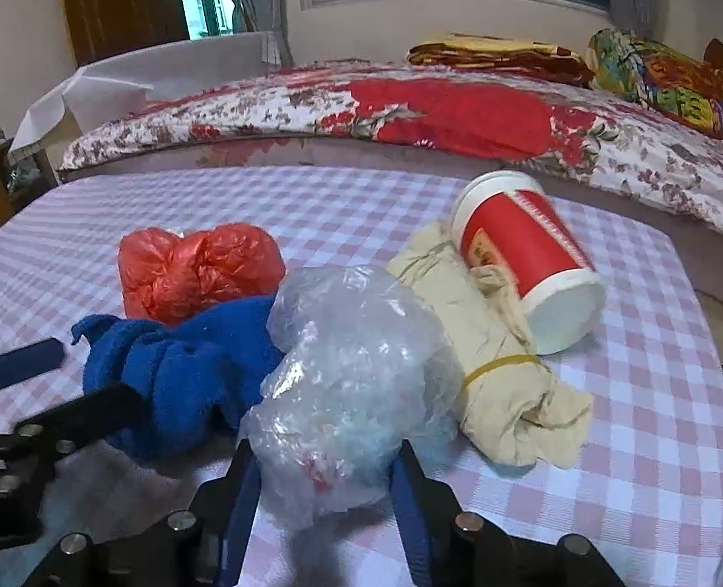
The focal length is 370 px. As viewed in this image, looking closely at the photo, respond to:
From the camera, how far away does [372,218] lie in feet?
1.031

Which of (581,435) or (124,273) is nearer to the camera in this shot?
(581,435)

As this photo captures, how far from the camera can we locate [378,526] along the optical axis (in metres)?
0.118

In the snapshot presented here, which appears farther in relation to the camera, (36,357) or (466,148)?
(466,148)

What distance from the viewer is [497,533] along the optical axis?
0.065 metres

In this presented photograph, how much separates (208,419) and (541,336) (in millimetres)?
154

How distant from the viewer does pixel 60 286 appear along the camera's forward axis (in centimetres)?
29.5

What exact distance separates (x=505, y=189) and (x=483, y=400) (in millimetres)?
114

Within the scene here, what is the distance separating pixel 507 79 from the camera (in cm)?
62.2

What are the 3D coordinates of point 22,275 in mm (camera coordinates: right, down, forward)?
(-433, -47, 336)

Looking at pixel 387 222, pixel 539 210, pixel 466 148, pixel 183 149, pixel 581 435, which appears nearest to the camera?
pixel 581 435

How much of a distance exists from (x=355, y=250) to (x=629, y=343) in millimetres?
198

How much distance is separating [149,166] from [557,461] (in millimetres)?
725

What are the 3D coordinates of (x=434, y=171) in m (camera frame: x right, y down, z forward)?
(0.086, -0.142, 0.411)

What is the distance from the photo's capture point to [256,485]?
9.3 cm

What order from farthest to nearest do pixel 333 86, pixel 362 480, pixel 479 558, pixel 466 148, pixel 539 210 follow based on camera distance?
1. pixel 333 86
2. pixel 466 148
3. pixel 539 210
4. pixel 362 480
5. pixel 479 558

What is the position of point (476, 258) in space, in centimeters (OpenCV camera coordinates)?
(6.0, -1.9, 18.8)

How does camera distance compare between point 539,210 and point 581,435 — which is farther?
point 539,210

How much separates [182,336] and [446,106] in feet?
1.287

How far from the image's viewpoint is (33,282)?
0.314 meters

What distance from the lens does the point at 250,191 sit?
401 mm

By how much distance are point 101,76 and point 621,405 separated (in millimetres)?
1307

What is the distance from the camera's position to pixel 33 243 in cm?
41.6
